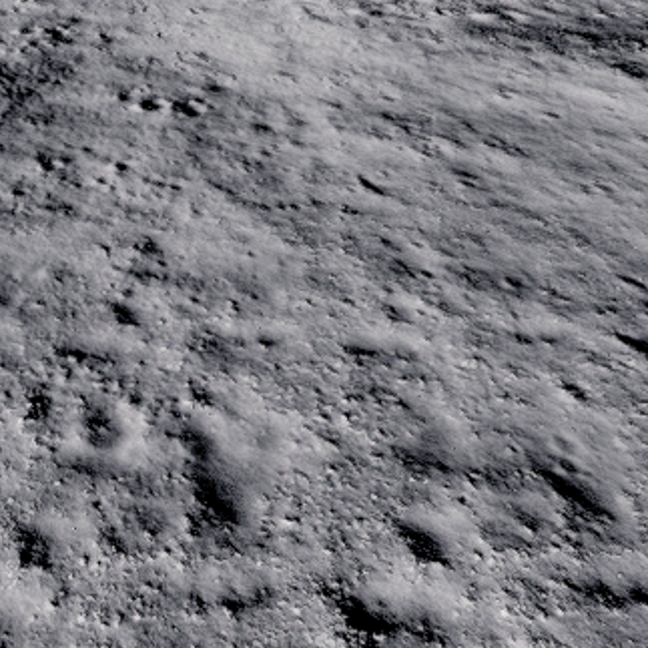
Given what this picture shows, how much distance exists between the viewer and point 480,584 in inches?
244

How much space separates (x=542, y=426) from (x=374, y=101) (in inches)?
459

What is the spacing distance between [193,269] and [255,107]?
7.49 meters

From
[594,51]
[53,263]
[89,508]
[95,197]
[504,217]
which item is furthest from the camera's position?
[594,51]

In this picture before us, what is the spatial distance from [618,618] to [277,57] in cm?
1841

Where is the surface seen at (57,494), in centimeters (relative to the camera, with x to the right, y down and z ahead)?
(-304, 198, 727)

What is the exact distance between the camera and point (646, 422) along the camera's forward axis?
7922 millimetres

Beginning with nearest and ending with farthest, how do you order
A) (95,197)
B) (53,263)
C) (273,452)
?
(273,452)
(53,263)
(95,197)

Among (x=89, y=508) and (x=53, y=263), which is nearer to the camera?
(x=89, y=508)

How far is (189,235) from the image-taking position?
11.9 metres

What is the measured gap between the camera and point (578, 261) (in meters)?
10.9

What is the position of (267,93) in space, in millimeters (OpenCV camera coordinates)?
(-1435, -5940, 17754)

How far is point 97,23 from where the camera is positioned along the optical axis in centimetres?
2351

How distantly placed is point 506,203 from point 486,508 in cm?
739

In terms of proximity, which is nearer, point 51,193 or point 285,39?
point 51,193

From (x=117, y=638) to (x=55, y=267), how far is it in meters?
7.01

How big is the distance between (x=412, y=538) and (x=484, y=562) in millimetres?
788

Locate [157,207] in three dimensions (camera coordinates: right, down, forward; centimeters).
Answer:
(-317, -214, 1277)

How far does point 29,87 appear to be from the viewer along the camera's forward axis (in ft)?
60.3

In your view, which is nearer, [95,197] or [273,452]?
[273,452]

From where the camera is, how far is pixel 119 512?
7043mm

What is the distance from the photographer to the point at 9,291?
416 inches

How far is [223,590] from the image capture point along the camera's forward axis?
623 centimetres
